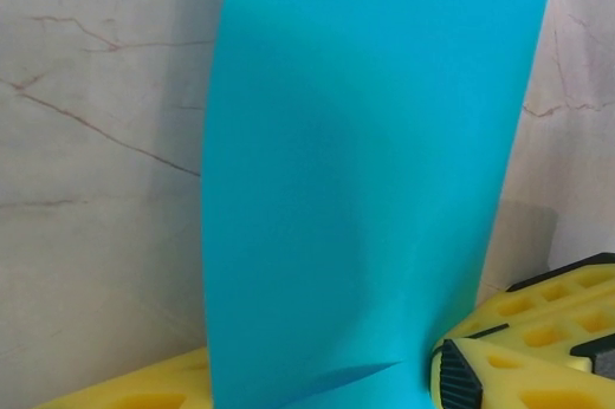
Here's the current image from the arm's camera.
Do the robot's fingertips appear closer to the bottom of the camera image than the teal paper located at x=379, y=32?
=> Yep.
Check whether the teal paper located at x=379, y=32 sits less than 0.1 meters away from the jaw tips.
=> Yep.
